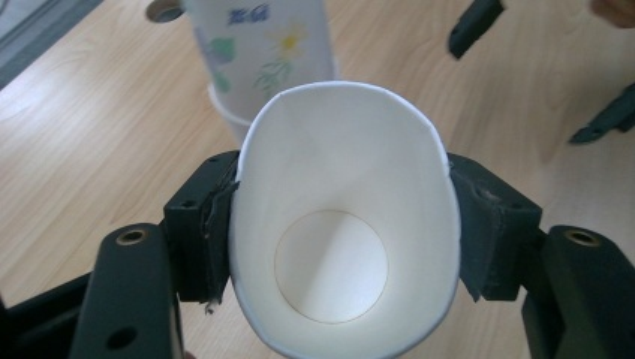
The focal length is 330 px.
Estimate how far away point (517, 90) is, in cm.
28.5
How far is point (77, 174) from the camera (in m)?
0.281
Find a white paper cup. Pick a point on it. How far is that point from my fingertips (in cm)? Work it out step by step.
Where the fingertips would meet: at (346, 185), depth ≈ 11.2 cm
White paper cup: at (345, 228), depth ≈ 15.5 cm
Ahead = object depth - fingertip depth = 15.5 - 11.2 = 4.3 cm
Right of the fingertips ≈ 0.3 cm
Down from the fingertips ≈ 2.1 cm
Straight-line distance = √(ahead² + right² + down²) = √(4.3² + 0.3² + 2.1²) = 4.8 cm
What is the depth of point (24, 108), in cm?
32.1
